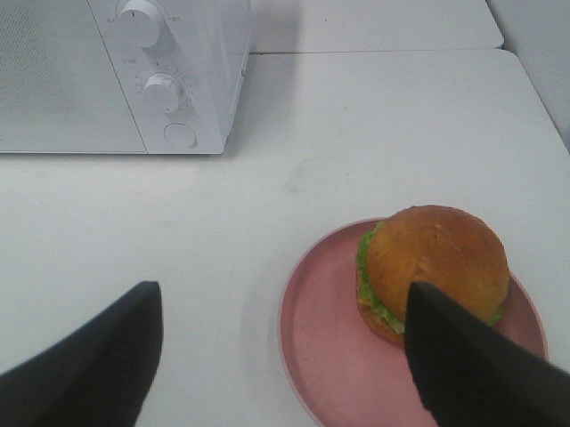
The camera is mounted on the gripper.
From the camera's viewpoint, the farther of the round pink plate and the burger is the round pink plate.
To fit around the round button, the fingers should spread 3.6 cm.
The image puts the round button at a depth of 50.5 cm.
